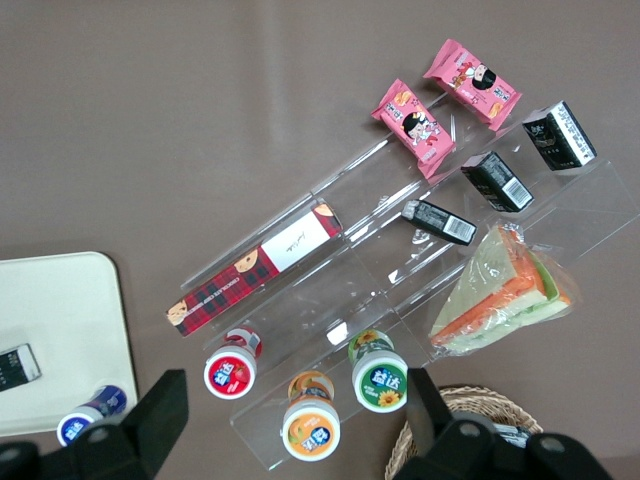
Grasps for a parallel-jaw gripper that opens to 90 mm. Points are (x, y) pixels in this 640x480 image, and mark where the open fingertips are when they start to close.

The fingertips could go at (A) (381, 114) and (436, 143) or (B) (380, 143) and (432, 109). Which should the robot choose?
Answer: B

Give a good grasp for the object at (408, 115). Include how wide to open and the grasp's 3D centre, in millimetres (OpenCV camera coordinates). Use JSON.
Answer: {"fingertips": [[386, 150], [431, 107]], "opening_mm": 85, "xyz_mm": [115, -152, 523]}

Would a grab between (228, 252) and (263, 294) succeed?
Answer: Yes

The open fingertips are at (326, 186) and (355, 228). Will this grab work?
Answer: No

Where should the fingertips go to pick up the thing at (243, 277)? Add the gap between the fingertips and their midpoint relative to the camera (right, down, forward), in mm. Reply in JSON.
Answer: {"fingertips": [[241, 245], [271, 286]], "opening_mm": 64, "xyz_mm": [-87, 32, 494]}

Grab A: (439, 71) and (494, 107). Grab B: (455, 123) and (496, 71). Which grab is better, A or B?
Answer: B

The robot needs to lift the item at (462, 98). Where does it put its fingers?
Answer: [[450, 119], [483, 59]]

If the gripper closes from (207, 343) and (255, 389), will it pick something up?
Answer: Yes

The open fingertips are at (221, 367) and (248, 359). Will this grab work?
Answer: No

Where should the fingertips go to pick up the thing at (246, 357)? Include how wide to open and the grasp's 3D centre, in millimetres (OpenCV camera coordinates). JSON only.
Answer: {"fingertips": [[204, 349], [265, 376]], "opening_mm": 76, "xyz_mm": [-103, 141, 441]}

